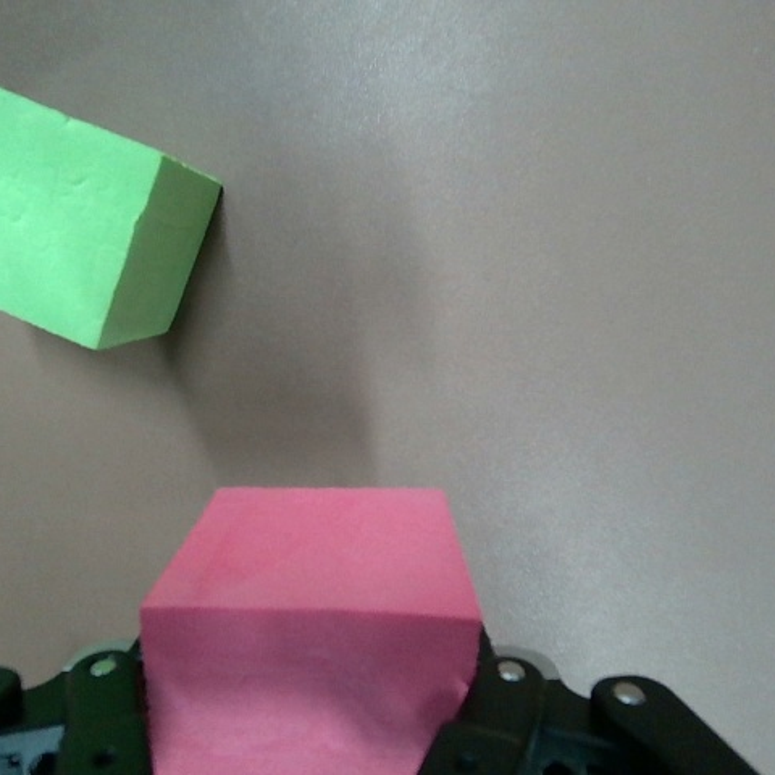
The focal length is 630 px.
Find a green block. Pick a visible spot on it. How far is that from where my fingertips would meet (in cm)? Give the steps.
Where the fingertips would meet: at (324, 631), depth ≈ 16.4 cm
Green block: at (60, 218), depth ≈ 17.5 cm
Ahead = object depth - fingertip depth = 17.5 - 16.4 = 1.1 cm
Right of the fingertips ≈ -7.5 cm
Down from the fingertips ≈ -11.2 cm
Straight-line distance = sqrt(ahead^2 + right^2 + down^2) = sqrt(1.1^2 + (-7.5)^2 + (-11.2)^2) = 13.5 cm
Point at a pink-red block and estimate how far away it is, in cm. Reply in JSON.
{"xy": [310, 630], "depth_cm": 11.2}
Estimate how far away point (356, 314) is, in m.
0.236
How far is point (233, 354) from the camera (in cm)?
24.1
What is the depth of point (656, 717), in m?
0.099
